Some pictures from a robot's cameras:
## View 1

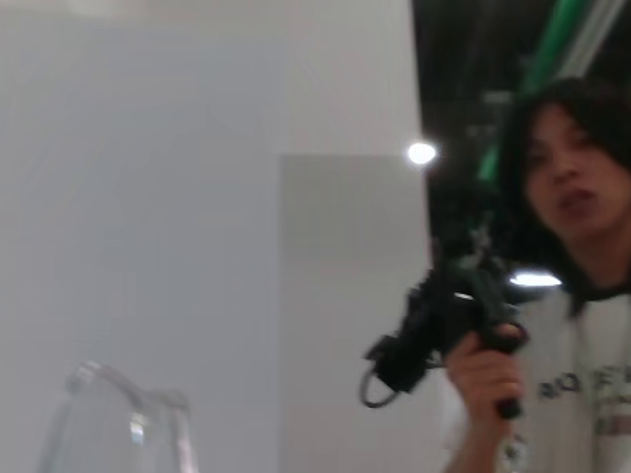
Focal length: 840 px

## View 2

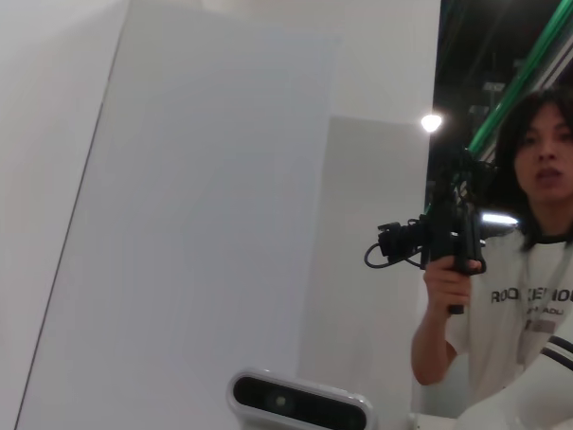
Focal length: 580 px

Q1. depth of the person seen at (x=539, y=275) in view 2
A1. Around 1106 mm.

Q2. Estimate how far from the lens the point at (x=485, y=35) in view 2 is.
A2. I'd estimate 4483 mm.

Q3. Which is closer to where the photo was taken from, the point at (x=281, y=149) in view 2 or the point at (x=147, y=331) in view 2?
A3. The nearer one is the point at (x=147, y=331) in view 2.

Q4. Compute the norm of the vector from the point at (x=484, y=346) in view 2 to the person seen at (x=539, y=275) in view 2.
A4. Estimated: 173 mm.

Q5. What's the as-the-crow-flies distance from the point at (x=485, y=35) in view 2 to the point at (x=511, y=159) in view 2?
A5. Somewhere around 3697 mm.

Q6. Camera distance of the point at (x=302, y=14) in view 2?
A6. Approximately 2529 mm.

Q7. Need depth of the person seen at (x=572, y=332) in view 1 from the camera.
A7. About 1108 mm from the camera.

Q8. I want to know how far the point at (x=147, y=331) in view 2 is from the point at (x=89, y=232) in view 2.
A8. My estimate is 189 mm.

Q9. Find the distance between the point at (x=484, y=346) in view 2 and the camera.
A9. Looks like 1139 mm.

